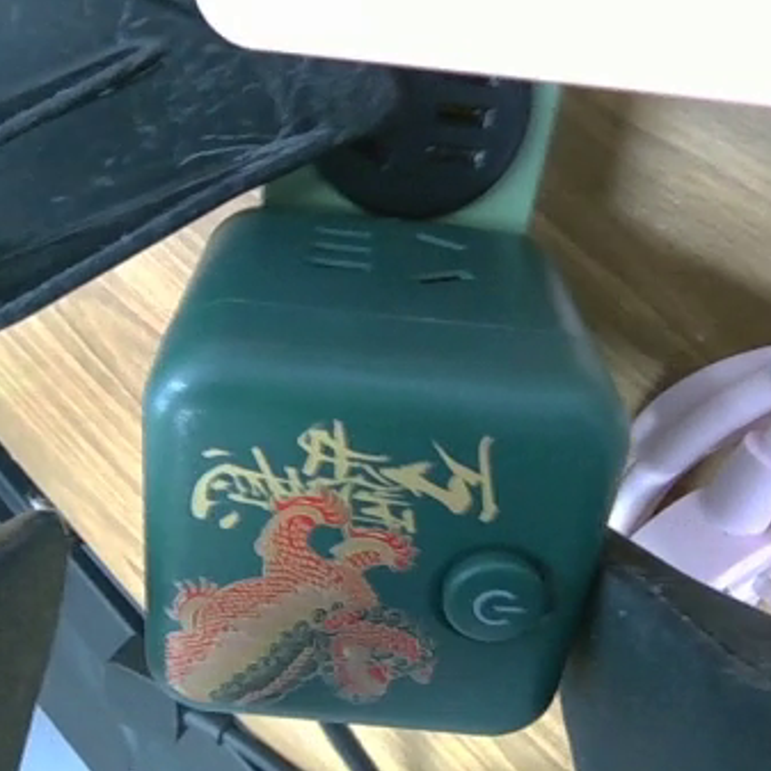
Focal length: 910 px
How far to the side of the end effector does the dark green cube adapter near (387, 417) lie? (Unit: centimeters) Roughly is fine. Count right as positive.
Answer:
1
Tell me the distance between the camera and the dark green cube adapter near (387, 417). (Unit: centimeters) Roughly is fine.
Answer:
10
